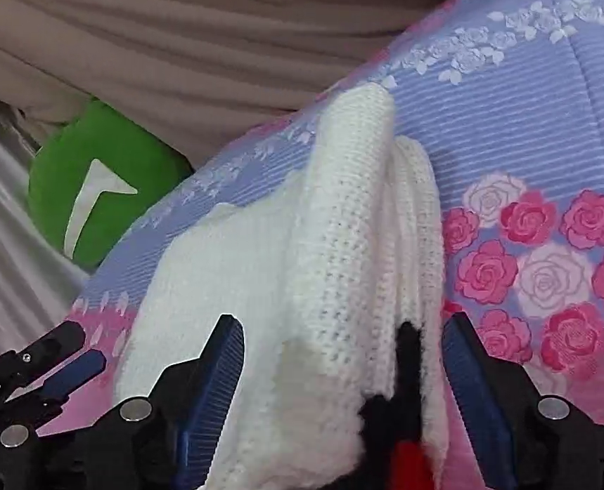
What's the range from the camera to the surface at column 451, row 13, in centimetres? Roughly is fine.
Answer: 34 cm
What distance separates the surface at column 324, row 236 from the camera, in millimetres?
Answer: 165 mm
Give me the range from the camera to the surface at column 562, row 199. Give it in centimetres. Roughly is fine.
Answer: 19 cm
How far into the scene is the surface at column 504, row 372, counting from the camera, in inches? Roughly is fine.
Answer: 3 in
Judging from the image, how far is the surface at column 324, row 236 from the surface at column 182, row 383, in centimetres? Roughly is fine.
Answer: 9 cm
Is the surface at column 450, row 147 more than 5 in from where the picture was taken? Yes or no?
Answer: yes
